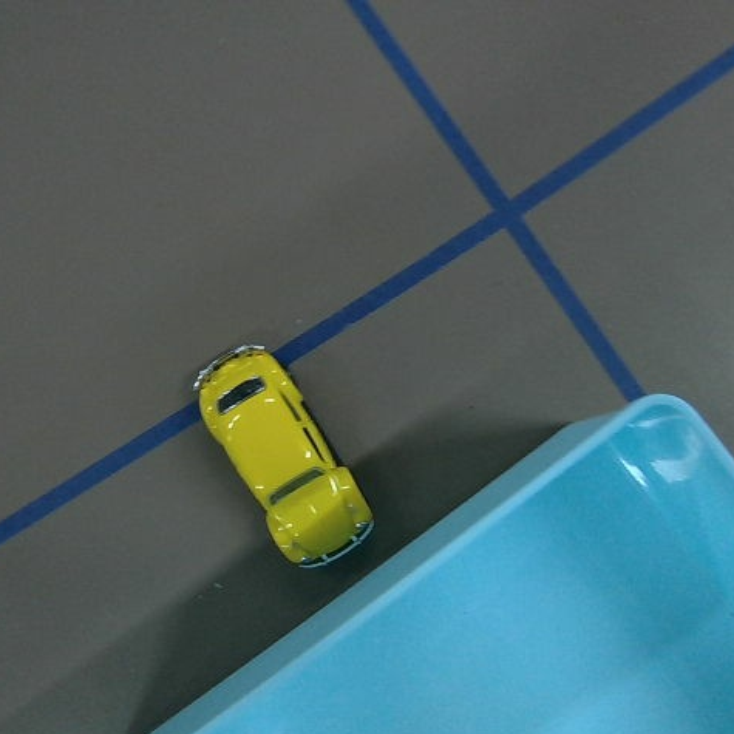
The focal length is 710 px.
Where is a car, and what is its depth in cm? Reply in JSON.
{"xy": [319, 516], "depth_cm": 33.8}
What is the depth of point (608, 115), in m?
0.372
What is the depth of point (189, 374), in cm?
37.3
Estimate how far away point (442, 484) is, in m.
0.363
